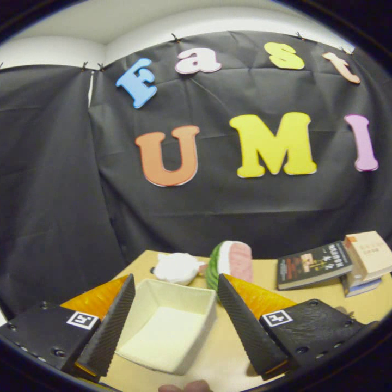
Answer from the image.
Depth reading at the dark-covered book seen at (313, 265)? 43.8 cm
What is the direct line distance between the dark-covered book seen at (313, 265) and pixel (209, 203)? 54.6 cm
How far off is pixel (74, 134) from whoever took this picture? 80.6 cm
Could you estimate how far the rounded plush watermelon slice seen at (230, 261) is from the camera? 48.1 cm
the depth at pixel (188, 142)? 79.2 cm
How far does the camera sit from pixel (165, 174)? 85.6 cm
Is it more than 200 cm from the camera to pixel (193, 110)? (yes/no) No
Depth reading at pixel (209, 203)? 80.6 cm
